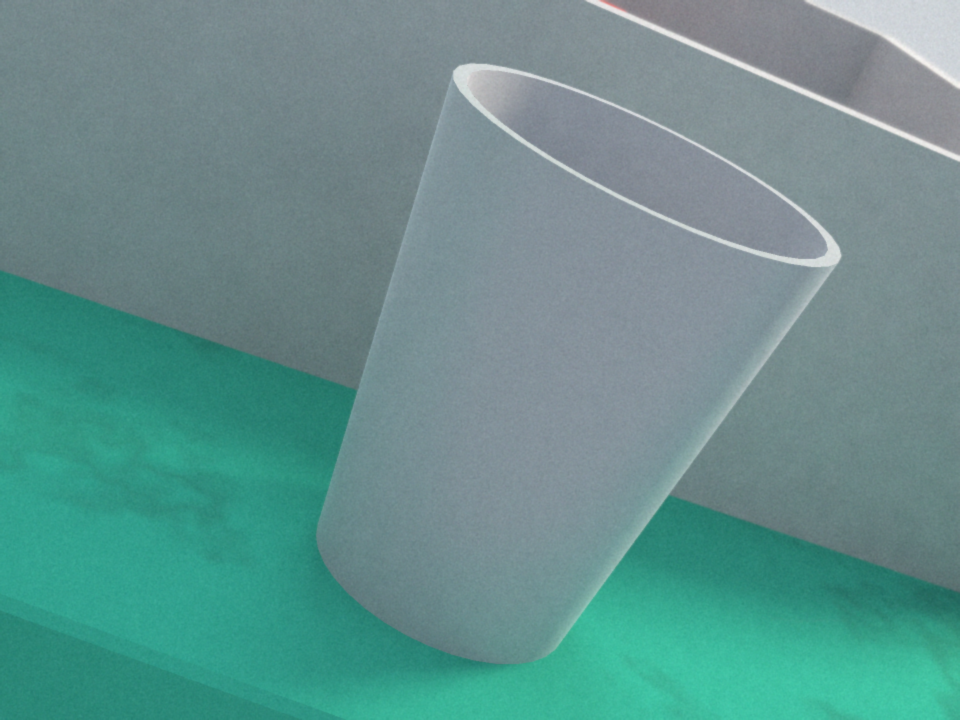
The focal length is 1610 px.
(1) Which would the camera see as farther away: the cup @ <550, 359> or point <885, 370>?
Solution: Point <885, 370>
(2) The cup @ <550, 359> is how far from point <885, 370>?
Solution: Approx. 18.5cm
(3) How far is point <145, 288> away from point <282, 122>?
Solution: Approx. 5.7cm
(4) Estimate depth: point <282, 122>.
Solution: Approx. 40.4cm
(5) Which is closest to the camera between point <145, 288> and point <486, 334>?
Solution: Point <486, 334>
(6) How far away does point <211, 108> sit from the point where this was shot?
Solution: Approx. 40.0cm
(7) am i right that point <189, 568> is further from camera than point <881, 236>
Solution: Nope
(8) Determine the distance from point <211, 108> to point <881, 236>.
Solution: Approx. 18.3cm
